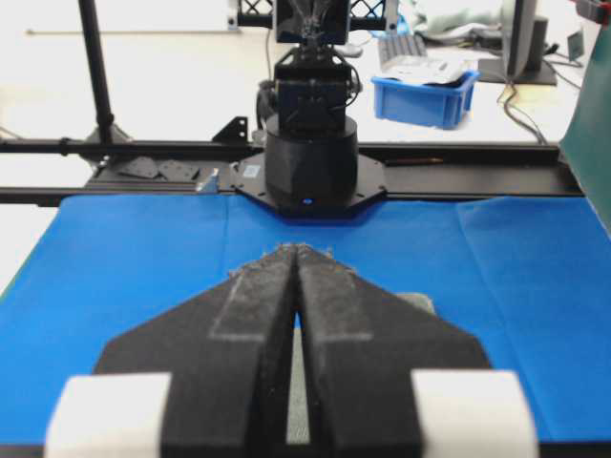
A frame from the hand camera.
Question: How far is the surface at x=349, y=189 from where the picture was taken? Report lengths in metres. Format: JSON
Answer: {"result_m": 0.721}

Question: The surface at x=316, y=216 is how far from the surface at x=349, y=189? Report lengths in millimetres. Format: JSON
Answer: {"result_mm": 57}

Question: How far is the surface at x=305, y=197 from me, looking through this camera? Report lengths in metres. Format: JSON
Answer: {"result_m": 0.705}

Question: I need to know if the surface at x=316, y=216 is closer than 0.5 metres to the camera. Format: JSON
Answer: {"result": false}

